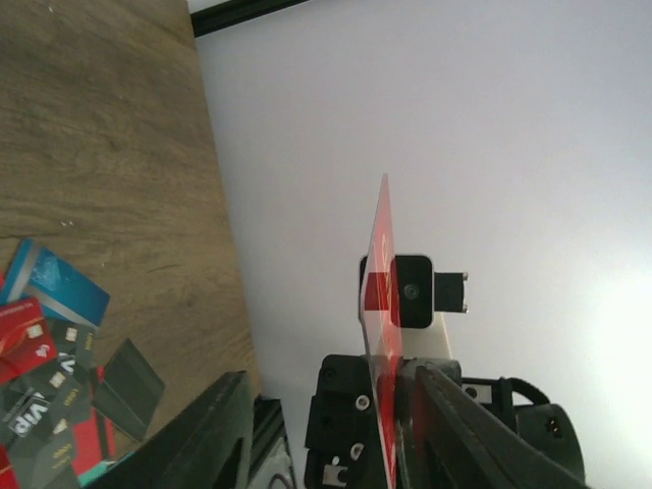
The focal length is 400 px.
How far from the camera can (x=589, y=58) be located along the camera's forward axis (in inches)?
24.49

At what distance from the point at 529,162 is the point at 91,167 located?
627 mm

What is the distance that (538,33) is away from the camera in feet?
2.09

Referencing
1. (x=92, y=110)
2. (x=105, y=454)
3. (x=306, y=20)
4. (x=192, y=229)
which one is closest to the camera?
(x=105, y=454)

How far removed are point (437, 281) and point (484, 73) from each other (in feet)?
1.86

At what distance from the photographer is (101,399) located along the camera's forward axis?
381mm

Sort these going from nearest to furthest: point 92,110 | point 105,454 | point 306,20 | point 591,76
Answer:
point 105,454 → point 92,110 → point 591,76 → point 306,20

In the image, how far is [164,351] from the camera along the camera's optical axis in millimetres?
484

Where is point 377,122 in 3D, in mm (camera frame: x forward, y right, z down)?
(702, 83, -221)

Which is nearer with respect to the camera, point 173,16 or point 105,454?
point 105,454

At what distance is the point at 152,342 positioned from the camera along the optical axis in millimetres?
465

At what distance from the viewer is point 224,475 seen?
0.08 meters

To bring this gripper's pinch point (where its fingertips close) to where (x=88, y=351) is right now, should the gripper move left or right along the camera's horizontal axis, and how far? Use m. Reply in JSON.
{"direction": "left", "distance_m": 0.230}

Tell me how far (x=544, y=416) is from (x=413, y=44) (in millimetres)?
626

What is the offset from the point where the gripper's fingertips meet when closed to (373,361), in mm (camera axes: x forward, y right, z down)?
(13, 11, -4)

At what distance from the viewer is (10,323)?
308 millimetres

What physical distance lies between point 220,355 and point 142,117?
13.87 inches

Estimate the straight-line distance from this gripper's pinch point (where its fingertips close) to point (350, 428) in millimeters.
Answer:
120

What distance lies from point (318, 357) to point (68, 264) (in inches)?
18.93

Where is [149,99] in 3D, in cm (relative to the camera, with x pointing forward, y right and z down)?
(53.7, -24.6, -20.2)

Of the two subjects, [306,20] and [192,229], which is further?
[306,20]

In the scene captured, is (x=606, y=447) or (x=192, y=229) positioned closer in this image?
(x=192, y=229)

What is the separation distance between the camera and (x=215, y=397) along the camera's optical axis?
0.253ft

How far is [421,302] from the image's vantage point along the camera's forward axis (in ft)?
0.73

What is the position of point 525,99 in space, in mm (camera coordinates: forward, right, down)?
(646, 318, -243)

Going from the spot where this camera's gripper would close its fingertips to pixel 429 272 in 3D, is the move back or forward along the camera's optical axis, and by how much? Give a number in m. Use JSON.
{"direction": "forward", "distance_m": 0.128}

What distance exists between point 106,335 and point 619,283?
2.392 feet
